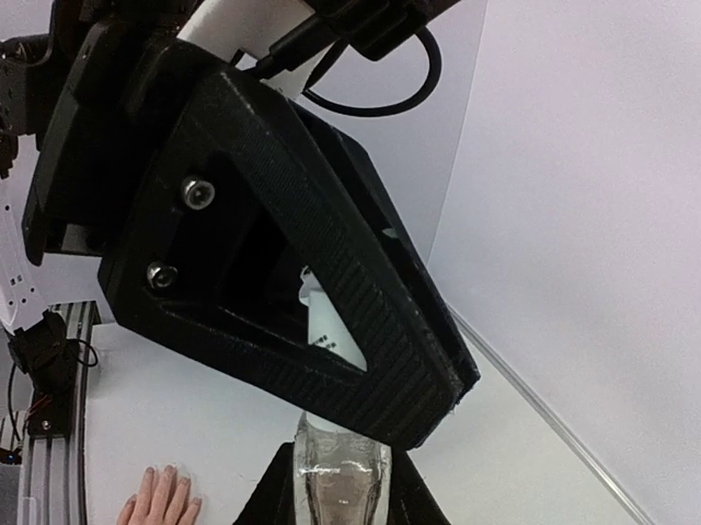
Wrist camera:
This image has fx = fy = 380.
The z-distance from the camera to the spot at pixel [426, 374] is 63 millimeters.
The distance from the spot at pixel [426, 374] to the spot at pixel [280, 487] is 39 millimeters.
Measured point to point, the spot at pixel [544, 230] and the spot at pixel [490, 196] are 151 millimeters apart.
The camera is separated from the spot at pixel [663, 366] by 401 millimeters.
